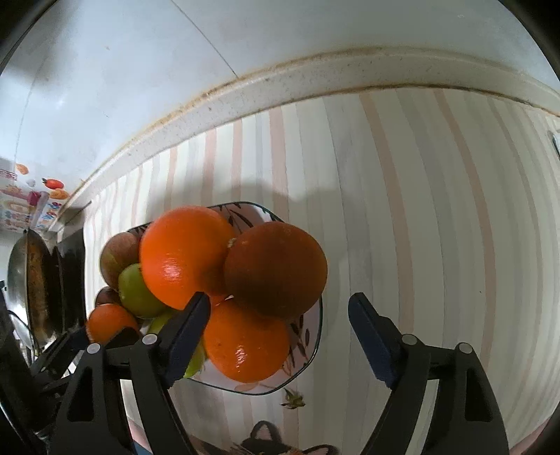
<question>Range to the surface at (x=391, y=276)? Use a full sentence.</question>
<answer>The surface at (x=391, y=276) lies at roughly 0.144 m from the camera.</answer>
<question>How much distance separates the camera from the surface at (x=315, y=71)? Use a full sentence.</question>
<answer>The surface at (x=315, y=71) appears at a camera distance of 0.155 m.</answer>
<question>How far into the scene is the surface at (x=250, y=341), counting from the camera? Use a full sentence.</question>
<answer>Measured from the camera, the surface at (x=250, y=341) is 0.117 m away.</answer>
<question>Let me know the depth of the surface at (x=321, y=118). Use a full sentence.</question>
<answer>From the viewpoint of this photo, the surface at (x=321, y=118) is 0.182 m away.</answer>
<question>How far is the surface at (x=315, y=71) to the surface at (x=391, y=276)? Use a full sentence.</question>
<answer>In the real scene, the surface at (x=315, y=71) and the surface at (x=391, y=276) are separated by 0.191 m, point to point.</answer>
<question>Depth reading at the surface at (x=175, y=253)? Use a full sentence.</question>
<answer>The range from the camera to the surface at (x=175, y=253) is 0.117 m.</answer>
